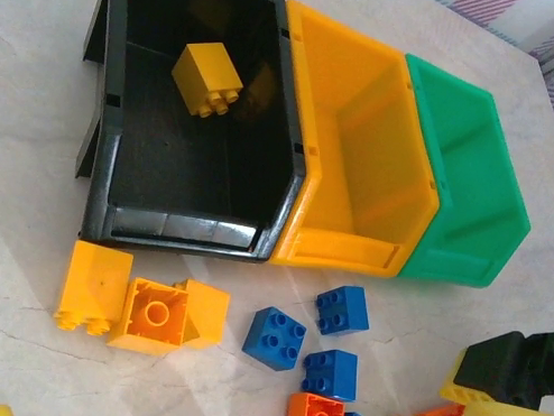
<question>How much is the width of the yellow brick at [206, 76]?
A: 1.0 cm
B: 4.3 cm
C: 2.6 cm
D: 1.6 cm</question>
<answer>B</answer>
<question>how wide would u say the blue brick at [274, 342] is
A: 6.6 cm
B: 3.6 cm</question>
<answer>B</answer>
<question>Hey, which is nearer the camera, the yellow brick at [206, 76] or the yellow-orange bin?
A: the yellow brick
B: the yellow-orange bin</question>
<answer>A</answer>
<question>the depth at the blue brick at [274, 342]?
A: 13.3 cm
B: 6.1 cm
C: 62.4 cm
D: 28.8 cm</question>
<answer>D</answer>
